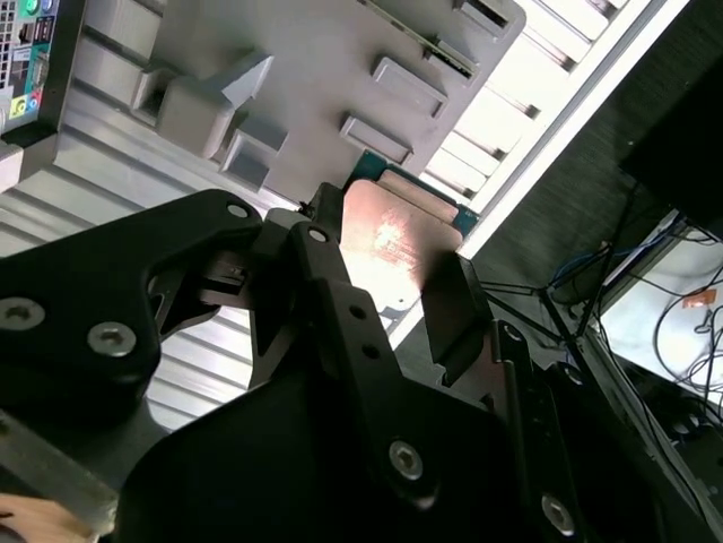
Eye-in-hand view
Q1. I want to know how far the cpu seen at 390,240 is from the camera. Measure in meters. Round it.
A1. I'd say 0.15 m.

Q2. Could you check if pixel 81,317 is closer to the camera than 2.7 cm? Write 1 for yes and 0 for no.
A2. 0

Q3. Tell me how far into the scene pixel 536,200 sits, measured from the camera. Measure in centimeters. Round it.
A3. Roughly 130 cm from the viewpoint.

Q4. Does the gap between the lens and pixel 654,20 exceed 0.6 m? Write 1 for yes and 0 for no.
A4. 0

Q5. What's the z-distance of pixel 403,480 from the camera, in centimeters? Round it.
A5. 6 cm.

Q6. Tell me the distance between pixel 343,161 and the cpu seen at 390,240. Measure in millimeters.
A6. Somewhere around 227 mm.

